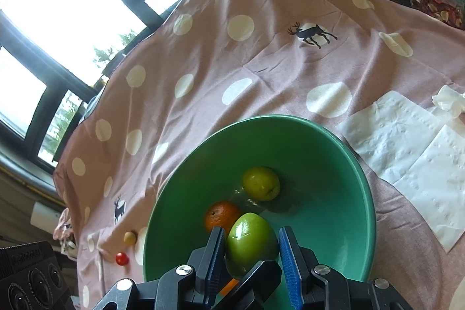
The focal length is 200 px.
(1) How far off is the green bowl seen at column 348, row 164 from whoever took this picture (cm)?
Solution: 11.1 cm
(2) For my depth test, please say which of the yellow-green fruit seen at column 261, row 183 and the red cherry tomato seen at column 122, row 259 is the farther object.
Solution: the red cherry tomato
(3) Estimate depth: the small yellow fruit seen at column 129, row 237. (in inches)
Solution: 12.7 in
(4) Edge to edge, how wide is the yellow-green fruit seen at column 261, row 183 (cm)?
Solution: 4.0 cm
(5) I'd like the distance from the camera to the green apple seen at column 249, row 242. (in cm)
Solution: 10.5 cm
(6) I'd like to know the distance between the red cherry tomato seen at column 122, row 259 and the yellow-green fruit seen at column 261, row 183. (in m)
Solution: 0.322 m
